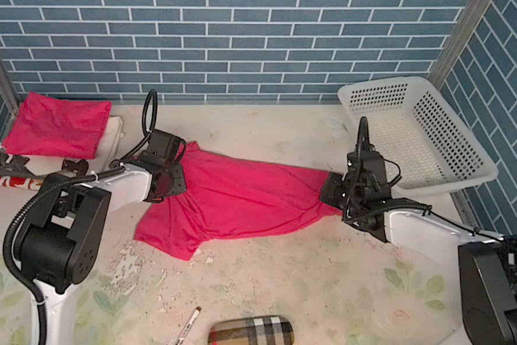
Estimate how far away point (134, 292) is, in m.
0.890
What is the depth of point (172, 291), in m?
0.891
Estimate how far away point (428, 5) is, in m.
1.036
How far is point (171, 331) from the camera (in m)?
0.839
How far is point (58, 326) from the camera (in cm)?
59.4
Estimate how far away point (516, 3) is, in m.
0.916
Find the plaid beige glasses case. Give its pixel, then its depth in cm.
(245, 335), 80.1 cm
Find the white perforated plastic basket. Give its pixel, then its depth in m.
(424, 139), 1.149 m
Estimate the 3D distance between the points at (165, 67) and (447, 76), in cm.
77.1
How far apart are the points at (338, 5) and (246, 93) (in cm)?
34.7
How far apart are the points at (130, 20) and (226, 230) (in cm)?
55.7
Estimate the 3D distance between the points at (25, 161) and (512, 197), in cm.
109.4
